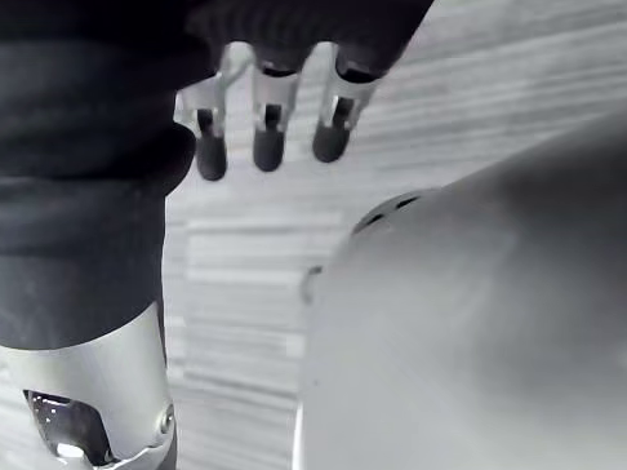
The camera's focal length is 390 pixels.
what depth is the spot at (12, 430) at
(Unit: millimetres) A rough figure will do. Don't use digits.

One thousand forty-one millimetres.

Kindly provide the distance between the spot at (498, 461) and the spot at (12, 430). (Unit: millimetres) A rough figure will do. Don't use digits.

One thousand three hundred ninety-seven millimetres.

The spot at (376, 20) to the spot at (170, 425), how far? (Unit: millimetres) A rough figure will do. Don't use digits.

One hundred ten millimetres.

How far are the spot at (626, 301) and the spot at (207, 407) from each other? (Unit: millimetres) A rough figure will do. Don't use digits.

Seven hundred eighty-seven millimetres.

